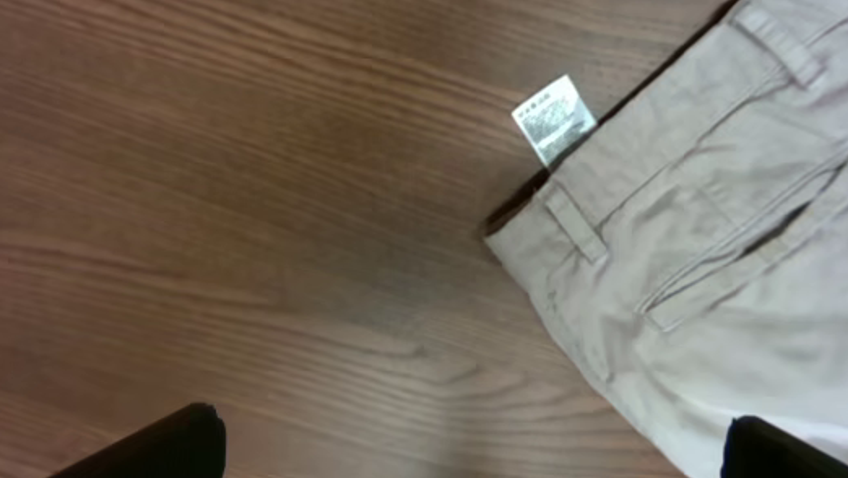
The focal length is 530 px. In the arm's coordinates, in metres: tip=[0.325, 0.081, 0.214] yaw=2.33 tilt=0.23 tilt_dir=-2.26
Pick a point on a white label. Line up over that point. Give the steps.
White label: at (553, 117)
Where the gripper would land: (487, 221)
Error right in the picture: about 0.035 m
Error up in the picture: about 0.059 m
Picture right, in the arm's axes = (cos(yaw), sin(yaw)) = (cos(2.33), sin(2.33)) = (-0.688, 0.725)
Picture up, in the arm's axes = (-sin(yaw), cos(yaw)) = (-0.725, -0.688)
Move = error right * picture right + error up * picture up = 0.035 * (-0.688, 0.725) + 0.059 * (-0.725, -0.688) = (-0.067, -0.015) m
Target = tip + move = (0.325, 0.081) + (-0.067, -0.015) = (0.258, 0.066) m
Distance to move = sqrt((-0.067)^2 + (-0.015)^2) = 0.069 m
Lined up to begin with (within 0.02 m)? 0.069 >= 0.02, so no
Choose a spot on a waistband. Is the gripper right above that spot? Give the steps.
Waistband: at (752, 57)
Where the gripper would land: (487, 221)
Error right in the picture: about 0.140 m
Error up in the picture: about 0.092 m
Picture right, in the arm's axes = (cos(yaw), sin(yaw)) = (cos(2.33), sin(2.33)) = (-0.688, 0.725)
Picture up, in the arm's axes = (-sin(yaw), cos(yaw)) = (-0.725, -0.688)
Move = error right * picture right + error up * picture up = 0.140 * (-0.688, 0.725) + 0.092 * (-0.725, -0.688) = (-0.163, 0.038) m
Target = tip + move = (0.325, 0.081) + (-0.163, 0.038) = (0.162, 0.119) m
Distance to move = sqrt((-0.163)^2 + 0.038^2) = 0.167 m
Lined up (within 0.02 m)? 0.167 >= 0.02, so no
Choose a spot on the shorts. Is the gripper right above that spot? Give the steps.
Shorts: at (748, 249)
Where the gripper would land: (487, 221)
Error right in the picture: about 0.152 m
Error up in the picture: about -0.014 m
Picture right, in the arm's axes = (cos(yaw), sin(yaw)) = (cos(2.33), sin(2.33)) = (-0.688, 0.725)
Picture up, in the arm's axes = (-sin(yaw), cos(yaw)) = (-0.725, -0.688)
Move = error right * picture right + error up * picture up = 0.152 * (-0.688, 0.725) + (-0.014) * (-0.725, -0.688) = (-0.094, 0.120) m
Target = tip + move = (0.325, 0.081) + (-0.094, 0.120) = (0.231, 0.201) m
Distance to move = sqrt((-0.094)^2 + 0.120^2) = 0.152 m
Lined up (within 0.02 m)? 0.152 >= 0.02, so no
